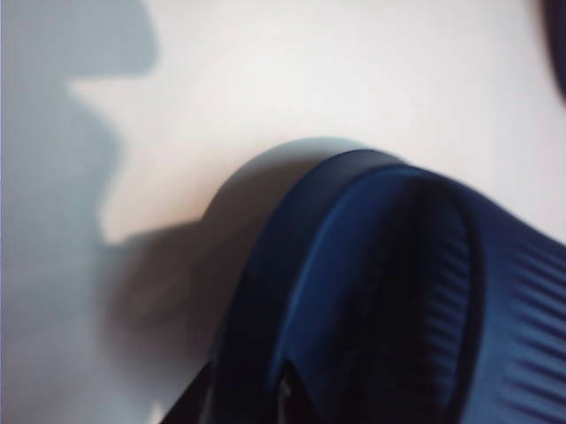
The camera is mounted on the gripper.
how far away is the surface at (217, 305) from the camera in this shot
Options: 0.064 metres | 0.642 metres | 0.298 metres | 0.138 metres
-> 0.138 metres
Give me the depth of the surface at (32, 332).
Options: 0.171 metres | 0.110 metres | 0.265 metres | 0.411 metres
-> 0.110 metres
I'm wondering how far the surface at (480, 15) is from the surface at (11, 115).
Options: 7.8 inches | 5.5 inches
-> 7.8 inches
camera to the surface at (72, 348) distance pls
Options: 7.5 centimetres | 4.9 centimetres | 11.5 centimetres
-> 11.5 centimetres
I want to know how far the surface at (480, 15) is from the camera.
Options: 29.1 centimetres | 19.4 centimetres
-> 19.4 centimetres
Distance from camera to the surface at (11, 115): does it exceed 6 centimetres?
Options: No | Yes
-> Yes
